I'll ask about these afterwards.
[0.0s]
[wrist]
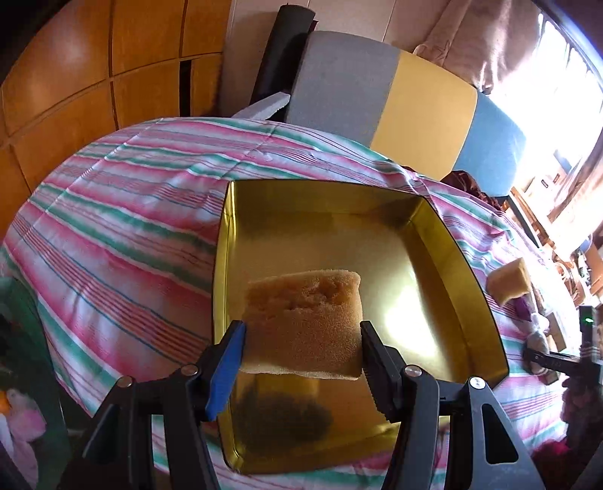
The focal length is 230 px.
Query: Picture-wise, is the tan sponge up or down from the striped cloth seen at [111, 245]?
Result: Down
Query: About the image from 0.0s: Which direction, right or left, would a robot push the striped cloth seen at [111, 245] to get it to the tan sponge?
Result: Right
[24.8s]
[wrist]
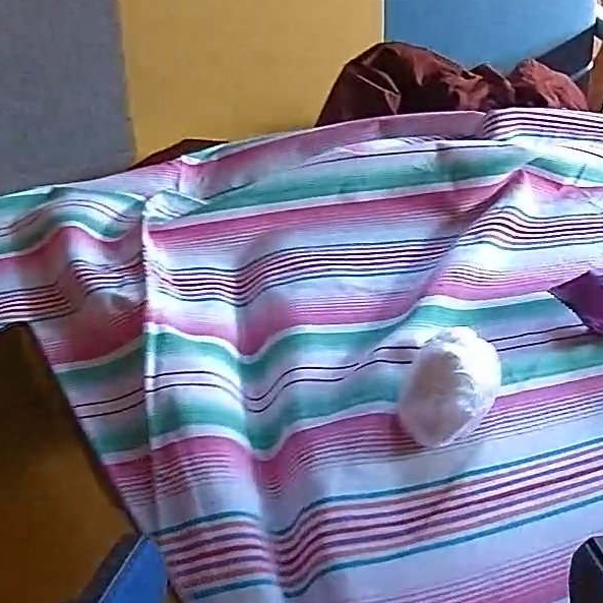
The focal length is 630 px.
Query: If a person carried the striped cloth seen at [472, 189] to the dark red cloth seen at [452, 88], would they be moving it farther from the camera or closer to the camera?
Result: Farther
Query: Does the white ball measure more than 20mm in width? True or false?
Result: True
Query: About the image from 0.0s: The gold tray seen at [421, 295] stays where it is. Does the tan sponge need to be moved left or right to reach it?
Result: Right
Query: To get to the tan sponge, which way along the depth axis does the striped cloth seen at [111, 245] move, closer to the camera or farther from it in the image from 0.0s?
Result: Closer
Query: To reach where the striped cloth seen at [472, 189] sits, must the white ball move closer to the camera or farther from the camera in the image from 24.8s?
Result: Farther
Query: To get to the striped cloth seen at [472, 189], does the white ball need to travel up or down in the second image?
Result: Up
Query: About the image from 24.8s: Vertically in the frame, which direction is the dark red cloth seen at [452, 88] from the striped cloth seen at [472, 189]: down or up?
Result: Up
